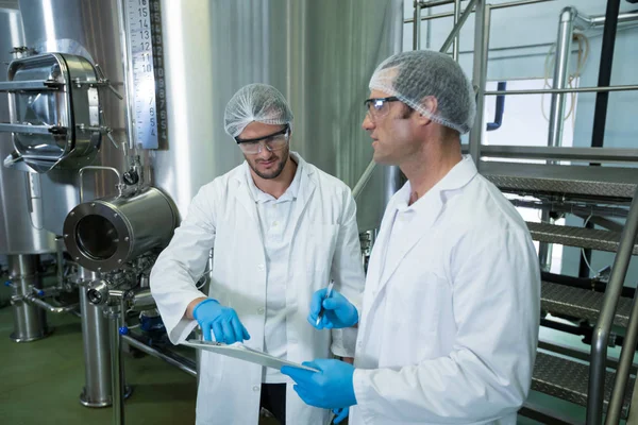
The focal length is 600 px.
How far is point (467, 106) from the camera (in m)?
1.27
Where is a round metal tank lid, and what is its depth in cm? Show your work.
Position in the image: (98, 236)
Opposite edges: (76, 206), (120, 266)
Span in the image = √((120 - 76)² + (266 - 206)²) = 74 px
Actual span ≈ 25.3 cm
Distance = focal length × actual span / span in the image = 600 × 25.3 / 74 = 205.1 cm
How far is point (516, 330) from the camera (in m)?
1.12
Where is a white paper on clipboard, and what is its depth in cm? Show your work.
Position in the image: (244, 354)
Opposite edges: (182, 342), (318, 371)
Span in the image = √((318 - 182)² + (371 - 342)²) = 139 px
Actual span ≈ 29.8 cm
Distance = focal length × actual span / span in the image = 600 × 29.8 / 139 = 128.6 cm
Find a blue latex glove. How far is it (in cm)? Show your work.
Position in the image: (324, 384)
Opposite edges: (282, 372), (353, 390)
Span in the image = √((353 - 282)² + (390 - 372)²) = 73 px
Actual span ≈ 15.4 cm
Distance = focal length × actual span / span in the image = 600 × 15.4 / 73 = 126.6 cm
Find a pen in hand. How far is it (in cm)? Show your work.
Position in the image: (326, 296)
Opposite edges: (316, 325), (333, 281)
Span in the image = √((333 - 316)² + (325 - 281)²) = 47 px
Actual span ≈ 12.5 cm
Distance = focal length × actual span / span in the image = 600 × 12.5 / 47 = 159.6 cm
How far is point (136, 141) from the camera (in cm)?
205.5
